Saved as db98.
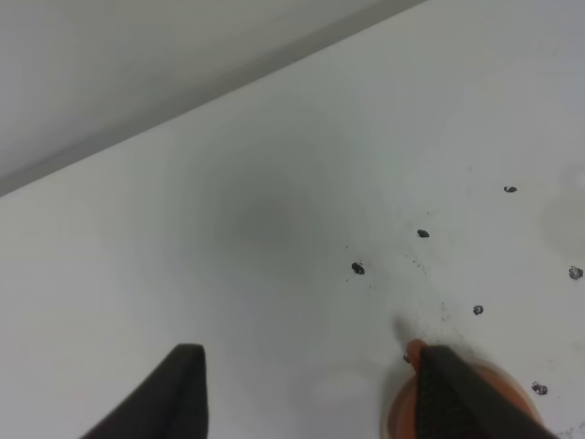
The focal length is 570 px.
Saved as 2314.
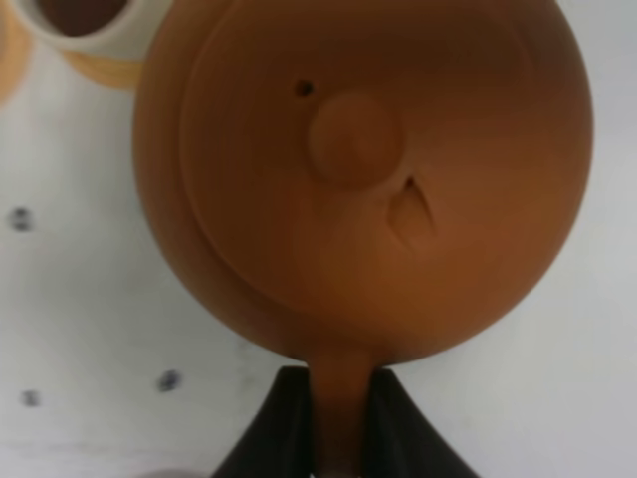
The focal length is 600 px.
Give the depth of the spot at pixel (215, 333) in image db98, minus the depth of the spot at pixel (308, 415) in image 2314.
0.332 m
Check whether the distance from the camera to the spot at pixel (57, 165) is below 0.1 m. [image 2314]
no
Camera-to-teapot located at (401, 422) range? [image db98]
~0.387 m
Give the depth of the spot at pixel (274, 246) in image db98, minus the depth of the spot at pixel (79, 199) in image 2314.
0.224 m
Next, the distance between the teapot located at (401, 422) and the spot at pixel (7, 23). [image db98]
~0.388 m
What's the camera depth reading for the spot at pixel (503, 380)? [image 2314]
~0.205 m
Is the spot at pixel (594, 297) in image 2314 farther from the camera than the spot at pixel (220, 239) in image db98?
no
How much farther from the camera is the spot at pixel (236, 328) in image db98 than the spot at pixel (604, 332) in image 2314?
0.243 m
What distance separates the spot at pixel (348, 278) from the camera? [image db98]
~0.441 m
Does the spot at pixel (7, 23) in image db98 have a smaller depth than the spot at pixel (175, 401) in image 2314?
no
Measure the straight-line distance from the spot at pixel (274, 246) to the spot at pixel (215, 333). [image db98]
~0.081 m
